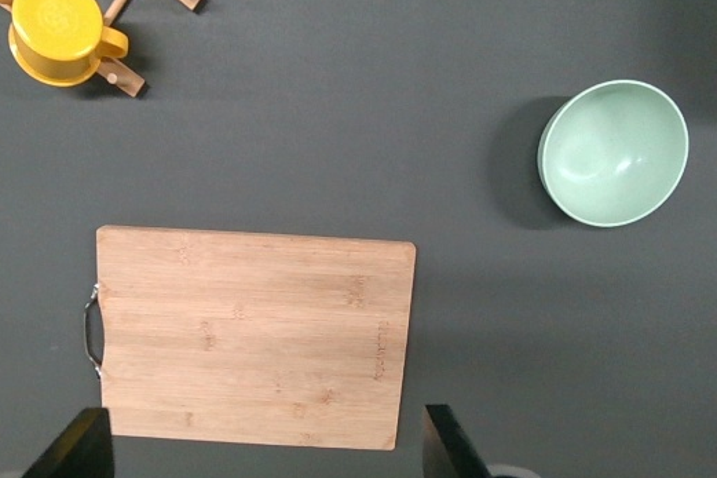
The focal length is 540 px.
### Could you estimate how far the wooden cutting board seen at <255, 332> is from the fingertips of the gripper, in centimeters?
Around 41.1 centimeters to the wooden cutting board seen at <255, 332>.

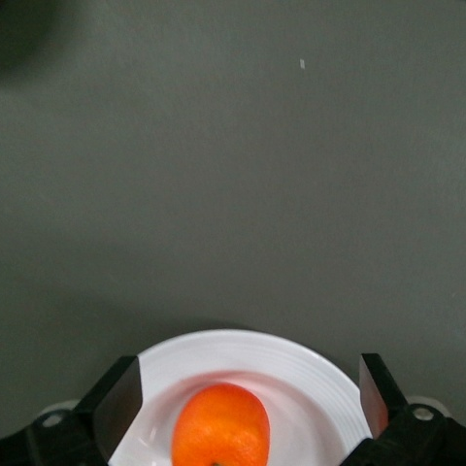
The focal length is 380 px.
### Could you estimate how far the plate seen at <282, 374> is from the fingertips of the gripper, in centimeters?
Around 10.4 centimeters to the plate seen at <282, 374>.

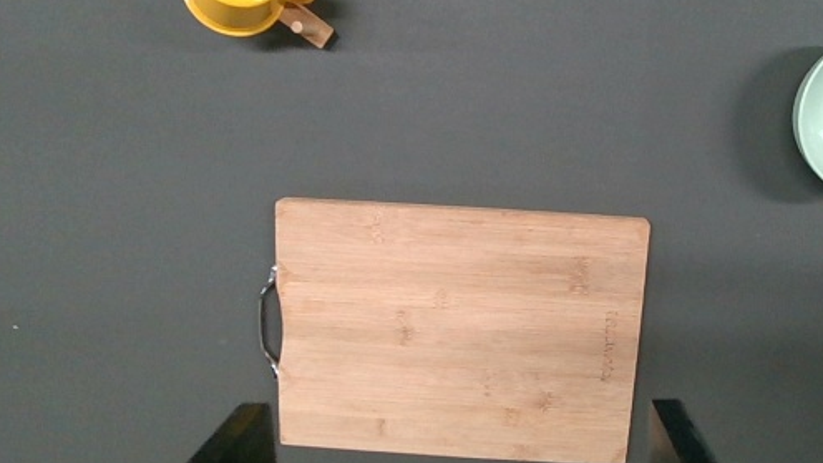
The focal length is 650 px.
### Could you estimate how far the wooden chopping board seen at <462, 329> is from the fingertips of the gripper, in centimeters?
Around 42.5 centimeters to the wooden chopping board seen at <462, 329>.

